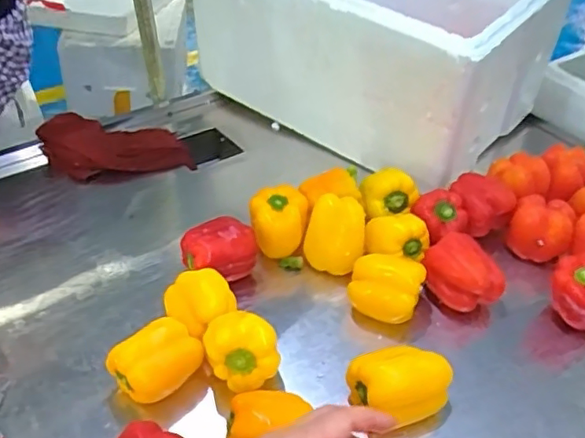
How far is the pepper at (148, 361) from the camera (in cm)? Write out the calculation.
Edge pixels: (119, 391), (199, 339)
Physical span ≈ 10.0 cm
Apparent span = √((199 − 119)² + (391 − 339)²) = 95 px
Focal length ≈ 580 px
Distance from the camera = focal length × physical span ÷ apparent span = 580 × 10.0 ÷ 95 = 61.1 cm
